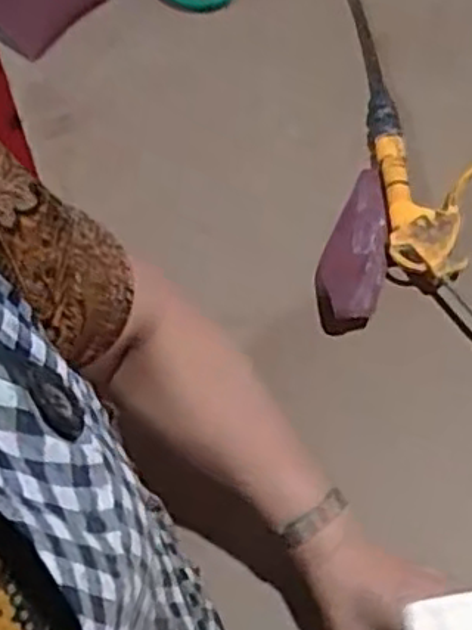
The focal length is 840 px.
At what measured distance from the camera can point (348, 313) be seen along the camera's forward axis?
61.5cm

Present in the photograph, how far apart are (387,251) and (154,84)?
0.840ft

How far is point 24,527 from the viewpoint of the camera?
220 millimetres

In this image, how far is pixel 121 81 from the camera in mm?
756

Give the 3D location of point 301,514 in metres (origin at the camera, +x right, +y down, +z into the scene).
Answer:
(0.040, 0.122, 0.504)

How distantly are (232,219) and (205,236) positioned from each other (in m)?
0.03

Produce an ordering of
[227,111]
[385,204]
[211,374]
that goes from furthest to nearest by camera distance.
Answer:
[227,111] > [385,204] > [211,374]

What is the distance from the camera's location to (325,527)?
510mm

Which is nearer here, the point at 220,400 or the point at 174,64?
the point at 220,400

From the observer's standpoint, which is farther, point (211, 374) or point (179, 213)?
point (179, 213)

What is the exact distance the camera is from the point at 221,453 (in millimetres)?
495

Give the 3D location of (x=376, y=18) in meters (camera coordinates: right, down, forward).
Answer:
(0.131, -0.272, 0.788)

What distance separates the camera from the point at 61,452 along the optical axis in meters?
0.27

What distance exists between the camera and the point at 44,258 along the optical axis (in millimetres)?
353

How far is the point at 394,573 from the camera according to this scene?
498 millimetres

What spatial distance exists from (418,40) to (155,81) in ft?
0.78

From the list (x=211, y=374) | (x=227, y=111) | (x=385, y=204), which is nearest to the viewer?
(x=211, y=374)

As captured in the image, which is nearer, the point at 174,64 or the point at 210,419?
the point at 210,419

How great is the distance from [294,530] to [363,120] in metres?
0.36

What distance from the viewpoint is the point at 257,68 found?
0.74 metres

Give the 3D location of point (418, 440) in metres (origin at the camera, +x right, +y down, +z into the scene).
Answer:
(0.156, 0.108, 0.704)

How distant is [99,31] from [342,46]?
21.3 cm

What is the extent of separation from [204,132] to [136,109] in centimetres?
6.4
